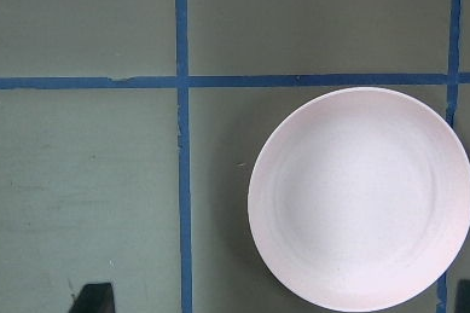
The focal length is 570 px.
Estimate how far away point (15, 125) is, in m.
0.48
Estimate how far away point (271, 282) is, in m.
0.52
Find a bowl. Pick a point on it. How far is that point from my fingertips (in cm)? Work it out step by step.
Where the fingertips would meet: at (283, 297), depth: about 15.9 cm
Bowl: at (360, 198), depth: about 50.6 cm
Forward = object depth - fingertip depth = 50.6 - 15.9 = 34.7 cm
Right of the fingertips: about 9.4 cm
Down from the fingertips: about -0.4 cm
Straight-line distance = sqrt(forward^2 + right^2 + down^2) = sqrt(34.7^2 + 9.4^2 + (-0.4)^2) = 36.0 cm
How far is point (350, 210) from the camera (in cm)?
50.7
